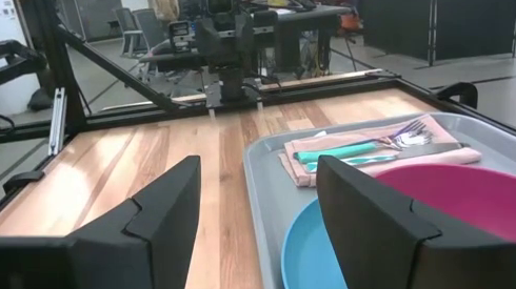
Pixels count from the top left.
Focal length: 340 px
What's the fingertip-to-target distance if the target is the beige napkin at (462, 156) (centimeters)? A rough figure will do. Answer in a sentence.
The beige napkin at (462, 156) lies roughly 44 cm from the fingertips.
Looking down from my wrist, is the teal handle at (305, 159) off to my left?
No.
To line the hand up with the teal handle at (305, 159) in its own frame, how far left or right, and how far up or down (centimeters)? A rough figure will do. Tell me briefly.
Go 10 cm right and 18 cm down.
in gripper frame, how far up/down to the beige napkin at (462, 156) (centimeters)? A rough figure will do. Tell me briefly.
Go 15 cm down.
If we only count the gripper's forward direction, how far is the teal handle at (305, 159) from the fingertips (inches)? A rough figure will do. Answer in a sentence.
In the pointing direction, the distance still to close between the jaws and the teal handle at (305, 159) is 13 in.
